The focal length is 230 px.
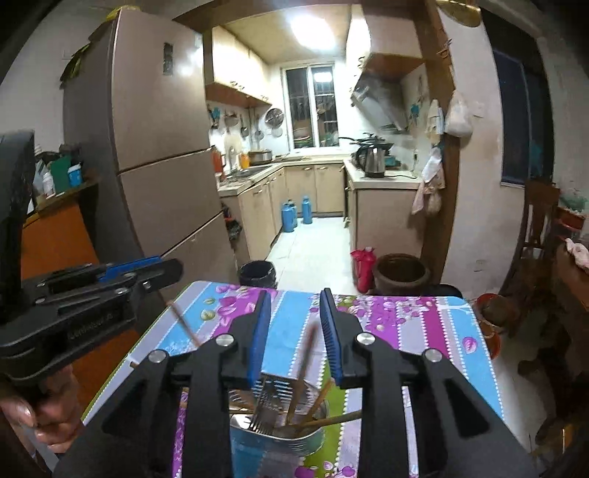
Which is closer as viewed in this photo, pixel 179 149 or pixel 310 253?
pixel 179 149

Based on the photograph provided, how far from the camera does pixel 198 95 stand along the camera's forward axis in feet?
2.81

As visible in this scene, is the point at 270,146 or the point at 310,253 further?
the point at 270,146

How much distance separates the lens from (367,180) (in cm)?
138.5

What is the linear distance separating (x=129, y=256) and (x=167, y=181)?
1.108ft

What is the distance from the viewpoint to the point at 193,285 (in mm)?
624

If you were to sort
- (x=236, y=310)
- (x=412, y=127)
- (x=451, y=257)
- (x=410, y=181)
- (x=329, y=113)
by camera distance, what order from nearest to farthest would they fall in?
(x=236, y=310) → (x=451, y=257) → (x=410, y=181) → (x=412, y=127) → (x=329, y=113)

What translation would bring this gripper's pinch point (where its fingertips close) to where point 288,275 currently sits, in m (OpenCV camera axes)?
(-0.070, 0.245, 1.835)

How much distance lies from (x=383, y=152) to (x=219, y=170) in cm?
144.9

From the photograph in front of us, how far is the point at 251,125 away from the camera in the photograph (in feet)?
9.70

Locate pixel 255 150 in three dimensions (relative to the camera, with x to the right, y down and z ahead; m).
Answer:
(-0.597, -1.372, 3.092)

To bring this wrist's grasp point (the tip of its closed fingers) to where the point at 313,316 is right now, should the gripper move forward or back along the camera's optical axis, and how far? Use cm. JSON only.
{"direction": "forward", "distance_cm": 35.1}

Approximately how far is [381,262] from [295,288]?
2.329 ft

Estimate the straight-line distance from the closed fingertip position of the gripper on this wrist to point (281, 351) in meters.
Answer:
0.33

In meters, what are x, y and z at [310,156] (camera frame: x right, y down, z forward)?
(0.202, -1.202, 2.974)

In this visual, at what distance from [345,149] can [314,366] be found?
3.23 m

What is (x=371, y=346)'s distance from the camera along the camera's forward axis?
0.233 ft

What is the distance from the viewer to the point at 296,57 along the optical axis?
2347 millimetres

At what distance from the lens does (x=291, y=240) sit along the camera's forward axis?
2.58 metres

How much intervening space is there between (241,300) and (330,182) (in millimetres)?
2530

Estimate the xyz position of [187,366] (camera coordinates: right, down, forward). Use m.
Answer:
(-0.035, 0.039, 0.059)

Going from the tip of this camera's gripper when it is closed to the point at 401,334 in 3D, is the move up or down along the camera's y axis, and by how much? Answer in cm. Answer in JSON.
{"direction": "down", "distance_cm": 15.0}

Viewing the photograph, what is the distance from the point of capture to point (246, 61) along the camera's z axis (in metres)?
1.83

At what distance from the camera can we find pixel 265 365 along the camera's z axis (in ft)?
1.23

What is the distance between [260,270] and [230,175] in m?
1.11

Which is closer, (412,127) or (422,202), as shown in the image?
(422,202)

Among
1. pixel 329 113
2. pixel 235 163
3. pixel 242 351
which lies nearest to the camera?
pixel 242 351
